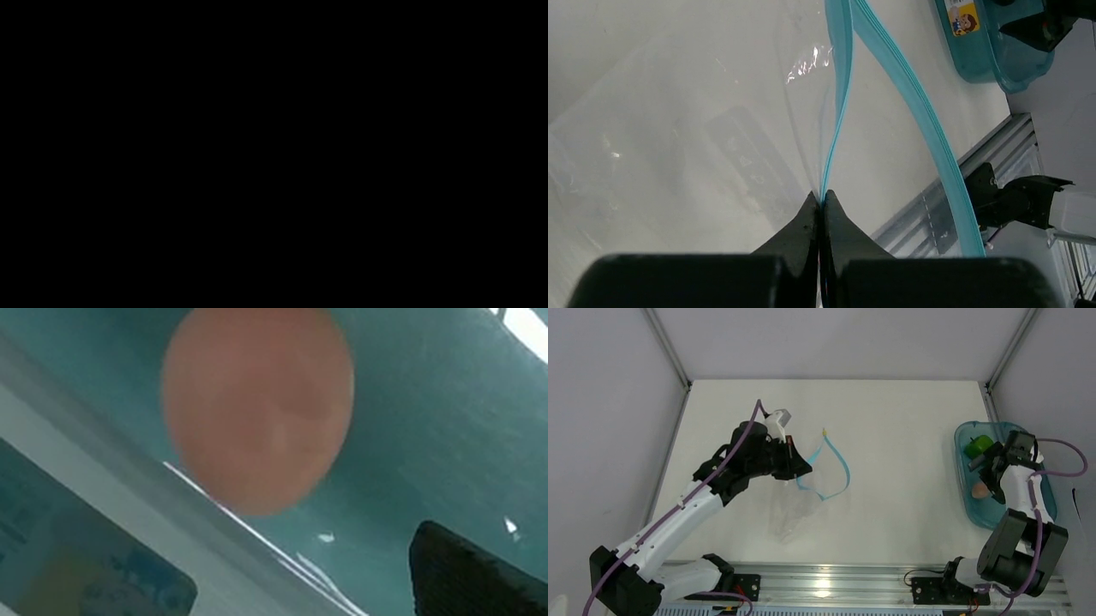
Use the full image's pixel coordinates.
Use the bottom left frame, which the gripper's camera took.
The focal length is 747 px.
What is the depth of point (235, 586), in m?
0.230
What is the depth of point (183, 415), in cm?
18.0
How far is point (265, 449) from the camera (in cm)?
17.6
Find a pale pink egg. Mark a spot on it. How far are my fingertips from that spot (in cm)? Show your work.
Where the fingertips would meet: at (181, 573), depth ≈ 14.9 cm
Pale pink egg: at (258, 394), depth ≈ 17.2 cm
Forward = object depth - fingertip depth = 17.2 - 14.9 = 2.3 cm
Right of the fingertips ≈ 1.7 cm
Down from the fingertips ≈ -3.9 cm
Distance = sqrt(forward^2 + right^2 + down^2) = sqrt(2.3^2 + 1.7^2 + (-3.9)^2) = 4.8 cm
